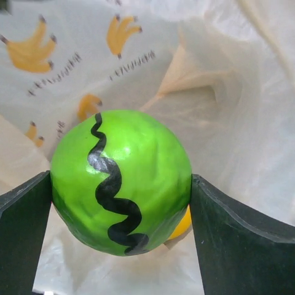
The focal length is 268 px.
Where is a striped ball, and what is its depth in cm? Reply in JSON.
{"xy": [120, 181], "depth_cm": 11.8}
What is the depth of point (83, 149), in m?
0.125
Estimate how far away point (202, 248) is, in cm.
11.7
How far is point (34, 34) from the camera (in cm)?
25.8
